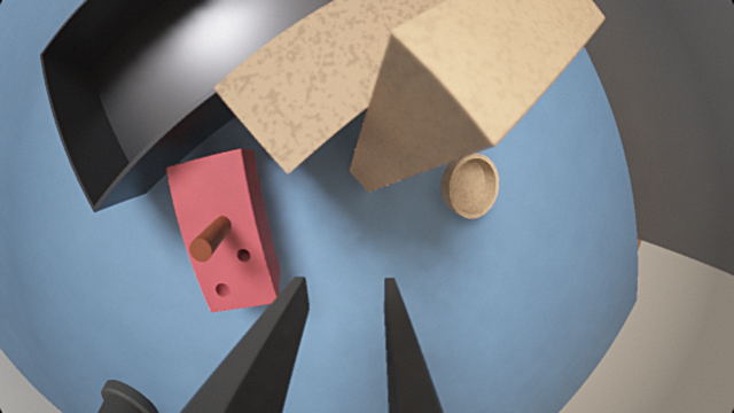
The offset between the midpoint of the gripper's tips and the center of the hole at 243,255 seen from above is 5.1 cm.
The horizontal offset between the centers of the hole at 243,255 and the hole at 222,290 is 3.0 cm.
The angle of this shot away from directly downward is 20°.
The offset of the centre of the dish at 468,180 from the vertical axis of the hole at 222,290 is 21.3 cm.
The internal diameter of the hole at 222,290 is 1.1 cm.
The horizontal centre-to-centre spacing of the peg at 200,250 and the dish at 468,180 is 19.8 cm.
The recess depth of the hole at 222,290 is 0.8 cm.
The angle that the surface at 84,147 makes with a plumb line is 0°.
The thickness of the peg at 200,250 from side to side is 1.1 cm.
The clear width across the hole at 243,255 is 0.9 cm.
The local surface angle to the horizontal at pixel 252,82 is 0°.
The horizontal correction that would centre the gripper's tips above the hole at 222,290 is 7.8 cm.
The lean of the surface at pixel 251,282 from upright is 90°.
